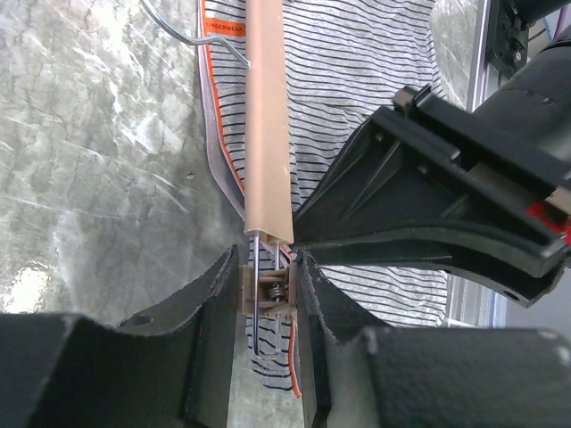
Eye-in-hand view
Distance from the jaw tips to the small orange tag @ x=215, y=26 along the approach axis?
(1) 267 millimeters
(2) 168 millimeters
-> 2
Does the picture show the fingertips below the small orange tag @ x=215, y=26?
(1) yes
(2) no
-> 1
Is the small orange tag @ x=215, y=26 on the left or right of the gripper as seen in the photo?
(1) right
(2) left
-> 2
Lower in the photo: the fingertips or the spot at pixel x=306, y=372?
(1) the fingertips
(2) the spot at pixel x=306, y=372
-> 2
